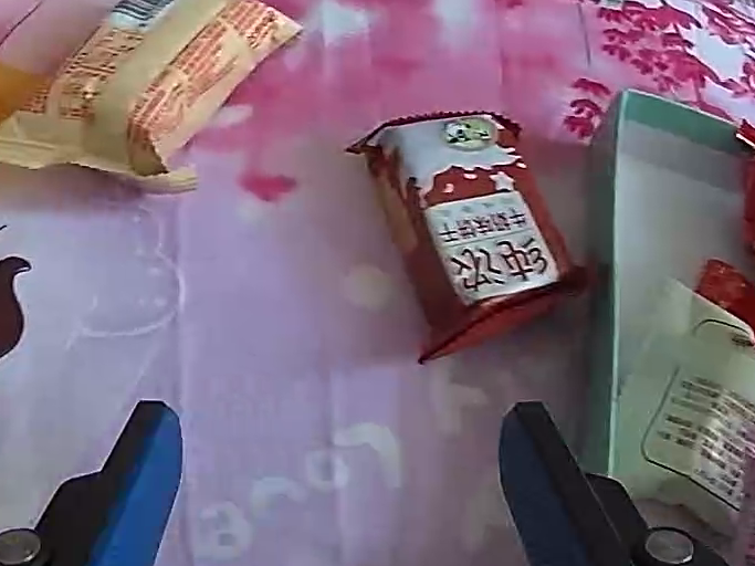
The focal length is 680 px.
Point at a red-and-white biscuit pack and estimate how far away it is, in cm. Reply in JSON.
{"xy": [467, 236], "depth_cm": 18.6}
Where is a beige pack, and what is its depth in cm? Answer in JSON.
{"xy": [161, 67], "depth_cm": 18.5}
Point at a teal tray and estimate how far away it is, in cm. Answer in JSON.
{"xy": [604, 257], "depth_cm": 18.7}
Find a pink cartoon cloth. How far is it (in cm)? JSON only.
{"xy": [227, 346], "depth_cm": 18.3}
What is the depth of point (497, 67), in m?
0.25
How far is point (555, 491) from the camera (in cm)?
8.8
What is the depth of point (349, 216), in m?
0.21
